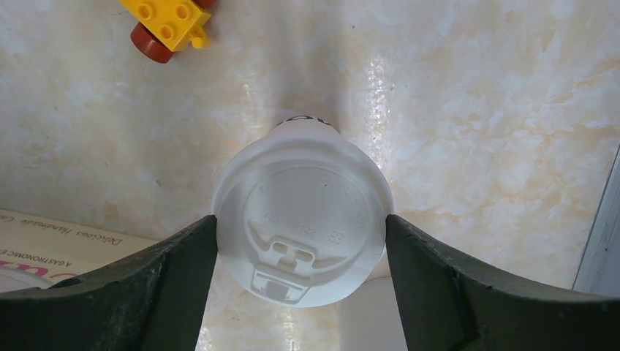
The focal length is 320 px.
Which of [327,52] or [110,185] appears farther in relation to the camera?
[110,185]

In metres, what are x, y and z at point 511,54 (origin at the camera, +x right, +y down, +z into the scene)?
(0.144, -0.088, 0.224)

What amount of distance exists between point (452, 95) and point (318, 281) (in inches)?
6.93

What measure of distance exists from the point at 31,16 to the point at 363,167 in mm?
255

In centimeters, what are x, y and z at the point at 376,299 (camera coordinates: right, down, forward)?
(6.1, 11.2, 29.1)

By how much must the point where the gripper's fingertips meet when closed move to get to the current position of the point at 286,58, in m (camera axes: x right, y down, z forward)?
(-0.013, -0.106, 0.078)

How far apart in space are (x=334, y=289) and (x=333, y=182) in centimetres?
5.0

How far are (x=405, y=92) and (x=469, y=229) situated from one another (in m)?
0.140

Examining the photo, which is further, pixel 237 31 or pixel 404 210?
pixel 404 210

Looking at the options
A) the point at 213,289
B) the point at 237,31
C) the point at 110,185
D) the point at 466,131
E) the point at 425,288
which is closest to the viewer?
the point at 425,288

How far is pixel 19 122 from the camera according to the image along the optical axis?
24.9cm

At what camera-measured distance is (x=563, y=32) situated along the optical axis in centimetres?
21.7

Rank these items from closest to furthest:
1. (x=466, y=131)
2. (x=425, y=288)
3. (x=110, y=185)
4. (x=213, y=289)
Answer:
(x=425, y=288), (x=466, y=131), (x=110, y=185), (x=213, y=289)

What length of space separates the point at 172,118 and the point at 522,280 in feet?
0.798

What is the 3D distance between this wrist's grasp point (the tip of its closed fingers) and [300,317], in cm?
22.1

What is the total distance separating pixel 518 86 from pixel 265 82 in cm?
18.7

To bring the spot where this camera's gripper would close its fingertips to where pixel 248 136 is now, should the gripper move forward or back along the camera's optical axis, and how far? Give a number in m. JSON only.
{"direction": "forward", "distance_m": 0.102}

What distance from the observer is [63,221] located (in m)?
0.288

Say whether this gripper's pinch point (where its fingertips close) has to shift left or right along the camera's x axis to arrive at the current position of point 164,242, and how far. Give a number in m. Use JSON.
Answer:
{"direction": "left", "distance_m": 0.045}

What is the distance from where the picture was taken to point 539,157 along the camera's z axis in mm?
255

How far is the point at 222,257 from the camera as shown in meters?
0.143

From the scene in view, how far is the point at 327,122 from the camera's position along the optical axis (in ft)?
0.803

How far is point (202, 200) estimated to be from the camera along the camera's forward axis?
27.5cm

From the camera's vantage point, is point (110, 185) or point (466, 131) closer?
point (466, 131)

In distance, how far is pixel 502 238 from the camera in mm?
286

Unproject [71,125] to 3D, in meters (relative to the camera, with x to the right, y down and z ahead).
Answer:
(-0.191, -0.042, 0.249)

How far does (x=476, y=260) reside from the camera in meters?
0.094
